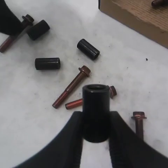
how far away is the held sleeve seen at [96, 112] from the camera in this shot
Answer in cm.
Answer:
10.3 cm
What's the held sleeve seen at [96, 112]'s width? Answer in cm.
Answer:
1.6 cm
